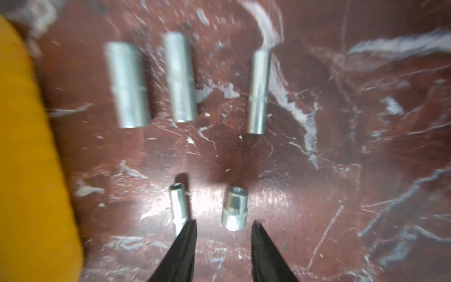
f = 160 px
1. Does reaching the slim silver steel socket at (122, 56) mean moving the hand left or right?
Left
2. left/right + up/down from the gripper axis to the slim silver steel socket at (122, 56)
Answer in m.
0.059 m to the left / 0.087 m up
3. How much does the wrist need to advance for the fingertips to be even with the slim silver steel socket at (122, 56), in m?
Roughly 0.040 m
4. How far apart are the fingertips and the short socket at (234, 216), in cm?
Roughly 2.6 cm
